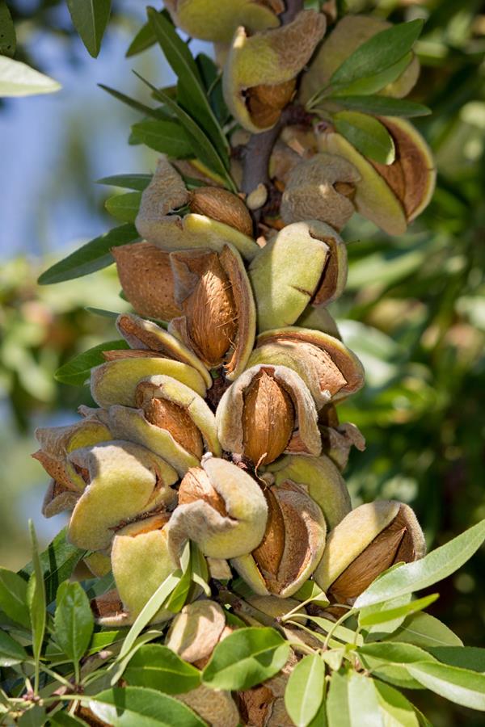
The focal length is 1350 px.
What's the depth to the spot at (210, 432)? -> 48.5 centimetres
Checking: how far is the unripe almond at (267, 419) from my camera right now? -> 47.8 centimetres
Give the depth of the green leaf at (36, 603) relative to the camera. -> 44.8 centimetres
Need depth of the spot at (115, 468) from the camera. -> 46.8 centimetres
